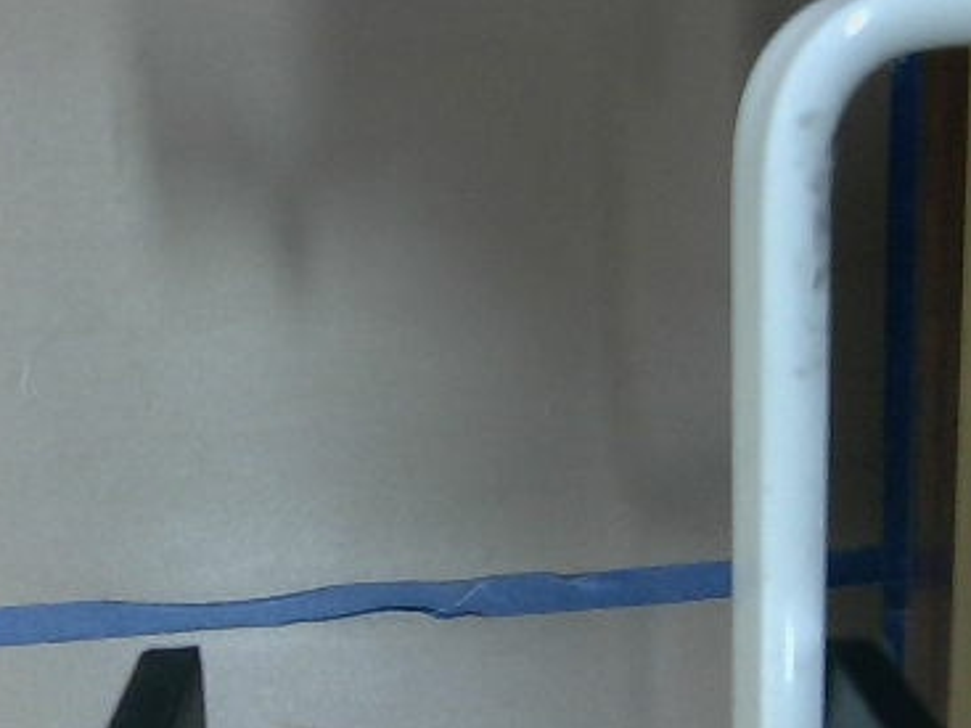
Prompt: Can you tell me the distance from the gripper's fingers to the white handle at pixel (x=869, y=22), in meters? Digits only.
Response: 0.100

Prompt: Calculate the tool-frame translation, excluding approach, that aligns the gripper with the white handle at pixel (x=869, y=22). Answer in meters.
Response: 0.049 right, 0.087 up

